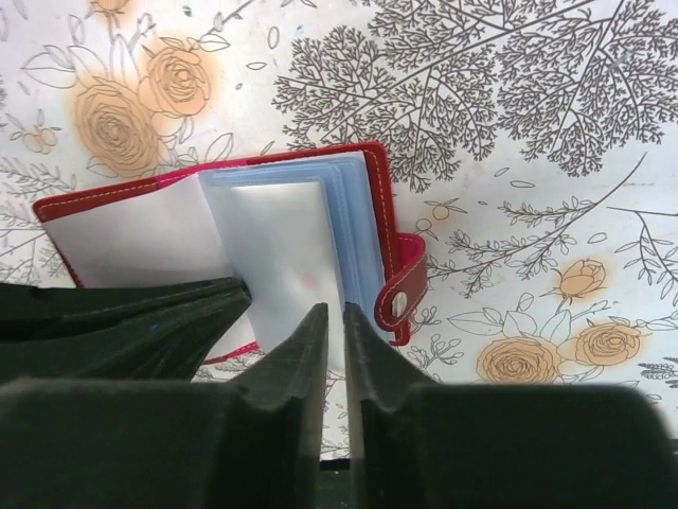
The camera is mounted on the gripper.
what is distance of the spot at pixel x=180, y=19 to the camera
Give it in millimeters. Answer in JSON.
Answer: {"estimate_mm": 155}
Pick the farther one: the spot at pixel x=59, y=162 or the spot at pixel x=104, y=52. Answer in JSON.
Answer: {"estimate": "spot at pixel x=59, y=162"}
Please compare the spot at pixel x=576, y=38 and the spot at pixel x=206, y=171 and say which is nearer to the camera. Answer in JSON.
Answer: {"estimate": "spot at pixel x=576, y=38"}
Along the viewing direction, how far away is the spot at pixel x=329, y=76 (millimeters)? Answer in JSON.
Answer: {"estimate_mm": 155}
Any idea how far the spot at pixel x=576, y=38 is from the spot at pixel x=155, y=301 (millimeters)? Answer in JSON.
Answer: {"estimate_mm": 179}
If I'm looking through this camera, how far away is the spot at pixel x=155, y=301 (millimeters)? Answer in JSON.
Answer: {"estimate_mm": 167}
